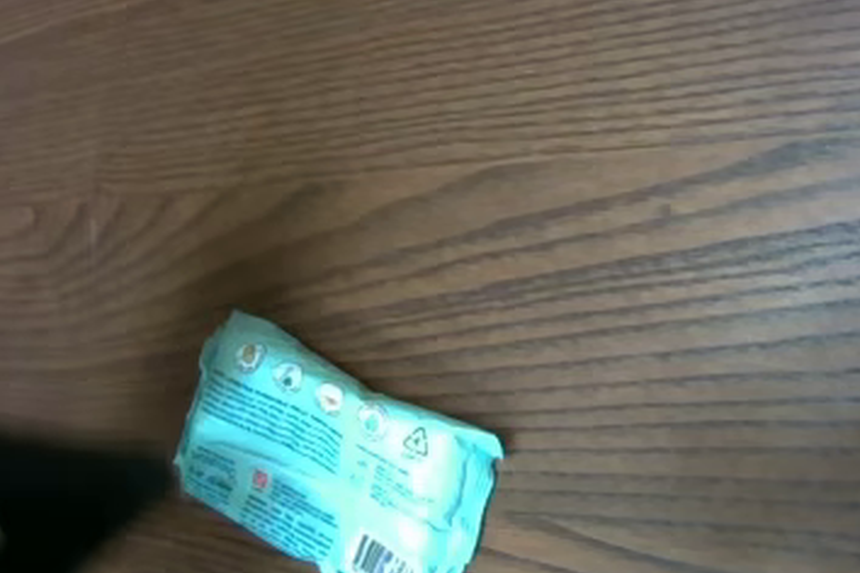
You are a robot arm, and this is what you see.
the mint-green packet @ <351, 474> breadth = 0.069 m
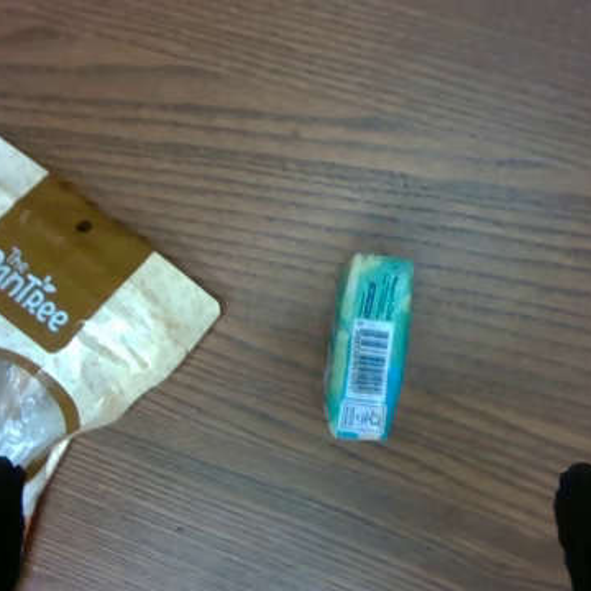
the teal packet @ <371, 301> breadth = 0.030 m
